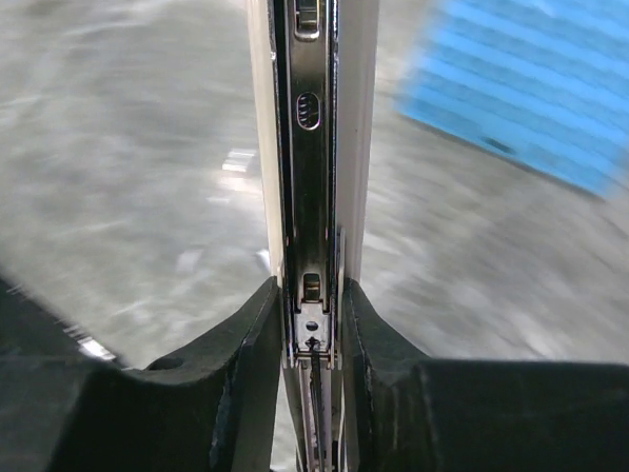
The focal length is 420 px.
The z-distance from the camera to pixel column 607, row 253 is 25 cm.
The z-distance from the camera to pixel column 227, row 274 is 32 cm.
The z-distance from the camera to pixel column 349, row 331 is 10 cm.
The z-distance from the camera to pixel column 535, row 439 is 3 cm.
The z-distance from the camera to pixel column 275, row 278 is 14 cm.
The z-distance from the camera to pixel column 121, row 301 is 35 cm.
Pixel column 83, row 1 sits 31 cm from the camera.
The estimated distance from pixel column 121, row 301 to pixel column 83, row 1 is 23 cm.
